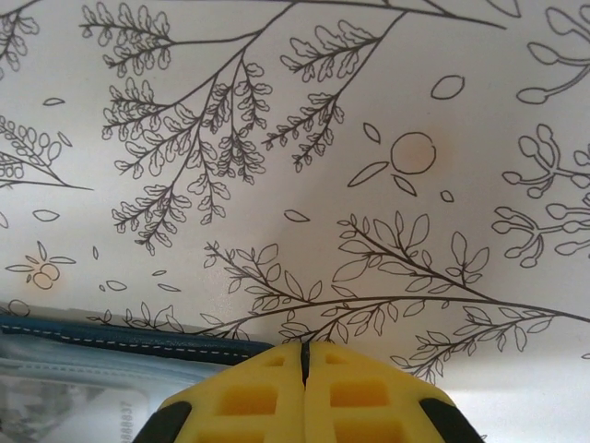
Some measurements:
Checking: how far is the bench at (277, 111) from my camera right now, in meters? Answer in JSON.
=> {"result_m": 0.073}
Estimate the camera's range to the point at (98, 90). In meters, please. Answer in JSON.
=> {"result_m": 0.076}
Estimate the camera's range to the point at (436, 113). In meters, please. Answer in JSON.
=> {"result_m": 0.071}
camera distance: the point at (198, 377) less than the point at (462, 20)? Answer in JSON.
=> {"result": false}
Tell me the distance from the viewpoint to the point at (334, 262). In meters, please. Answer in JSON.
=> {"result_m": 0.083}
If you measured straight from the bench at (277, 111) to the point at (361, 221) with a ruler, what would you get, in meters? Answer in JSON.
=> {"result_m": 0.029}
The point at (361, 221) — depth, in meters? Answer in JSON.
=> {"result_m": 0.079}
